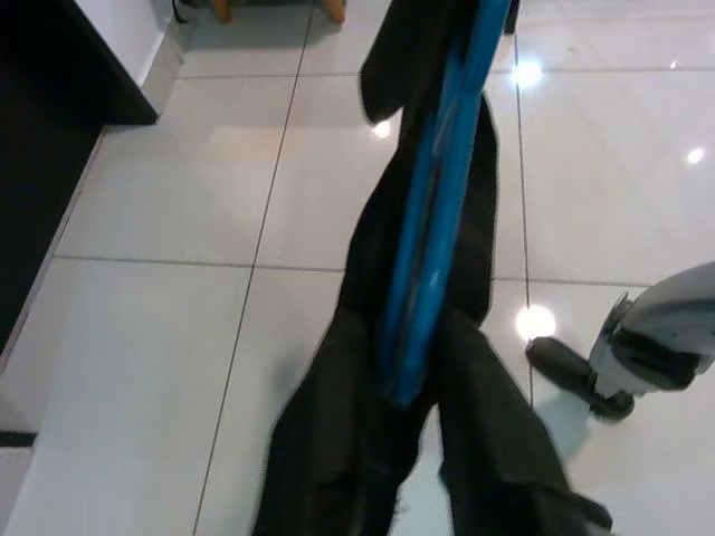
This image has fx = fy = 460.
Prompt: I'd like to know the distance between the blue bar at (436, 213) and the surface at (65, 195). (in centimetres)
Response: About 111.4 cm

Prompt: Along the optical axis, what's the offset from the blue bar at (436, 213) to the surface at (385, 64), in centimetres?
Response: About 6.3 cm

Prompt: Range to the surface at (616, 77), in centimetres?
Response: About 106.3 cm

